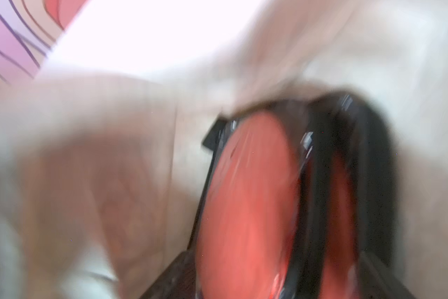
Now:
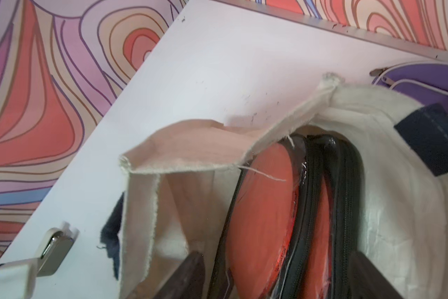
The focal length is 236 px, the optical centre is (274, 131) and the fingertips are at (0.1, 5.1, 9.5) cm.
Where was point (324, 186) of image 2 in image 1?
[339, 177]
